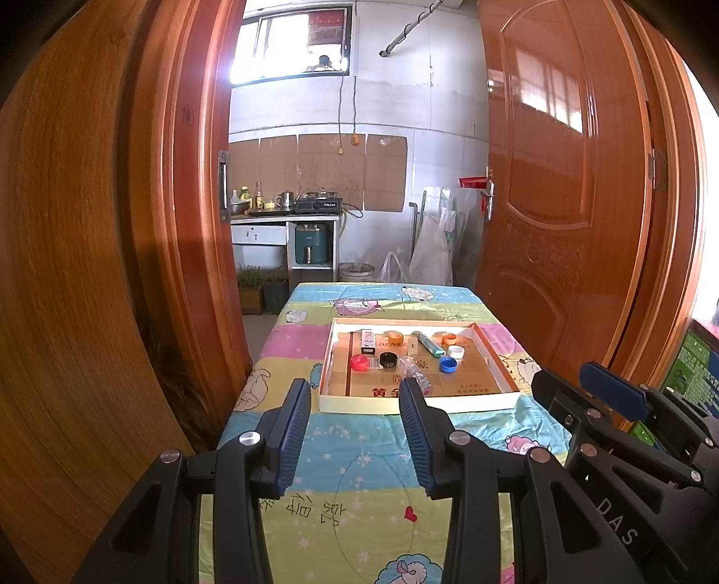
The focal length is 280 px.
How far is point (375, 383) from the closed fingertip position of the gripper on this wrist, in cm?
29.8

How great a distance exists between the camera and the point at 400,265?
156.6 centimetres

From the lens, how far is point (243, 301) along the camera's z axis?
197.9cm

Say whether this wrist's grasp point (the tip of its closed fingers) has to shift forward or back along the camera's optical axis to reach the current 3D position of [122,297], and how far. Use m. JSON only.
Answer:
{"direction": "forward", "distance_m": 0.037}

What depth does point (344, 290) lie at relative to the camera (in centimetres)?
78.5

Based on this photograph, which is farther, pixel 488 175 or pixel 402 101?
pixel 402 101

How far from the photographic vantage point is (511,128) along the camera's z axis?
0.779 m

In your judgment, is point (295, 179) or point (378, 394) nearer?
point (378, 394)

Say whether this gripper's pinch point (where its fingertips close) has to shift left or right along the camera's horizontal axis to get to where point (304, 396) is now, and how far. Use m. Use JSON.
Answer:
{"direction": "left", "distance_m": 0.021}

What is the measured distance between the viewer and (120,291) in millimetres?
165

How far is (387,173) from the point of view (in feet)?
6.680

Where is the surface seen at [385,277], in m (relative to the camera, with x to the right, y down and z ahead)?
(0.160, -0.203, 1.535)

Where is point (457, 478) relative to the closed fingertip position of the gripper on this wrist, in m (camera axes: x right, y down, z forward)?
(0.029, 0.012, -0.065)

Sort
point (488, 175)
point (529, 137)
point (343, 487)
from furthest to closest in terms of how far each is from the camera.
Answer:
point (488, 175), point (529, 137), point (343, 487)

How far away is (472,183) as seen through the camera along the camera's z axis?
1.551 metres

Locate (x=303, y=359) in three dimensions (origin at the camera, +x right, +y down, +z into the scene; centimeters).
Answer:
(-9.4, 7.9, 47.2)

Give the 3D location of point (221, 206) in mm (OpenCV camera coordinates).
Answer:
(-181, -143, 317)

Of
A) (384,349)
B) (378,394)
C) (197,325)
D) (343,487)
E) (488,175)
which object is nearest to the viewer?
(343,487)

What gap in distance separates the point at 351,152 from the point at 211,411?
2.190m

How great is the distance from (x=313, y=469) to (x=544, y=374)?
0.263 metres

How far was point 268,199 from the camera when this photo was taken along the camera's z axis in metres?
2.098

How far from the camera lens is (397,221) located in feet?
7.135

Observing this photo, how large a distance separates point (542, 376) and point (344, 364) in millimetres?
364

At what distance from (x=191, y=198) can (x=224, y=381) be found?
24.7 centimetres

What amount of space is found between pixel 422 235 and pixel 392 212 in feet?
1.797

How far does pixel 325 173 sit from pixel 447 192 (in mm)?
1030

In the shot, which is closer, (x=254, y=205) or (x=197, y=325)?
(x=197, y=325)
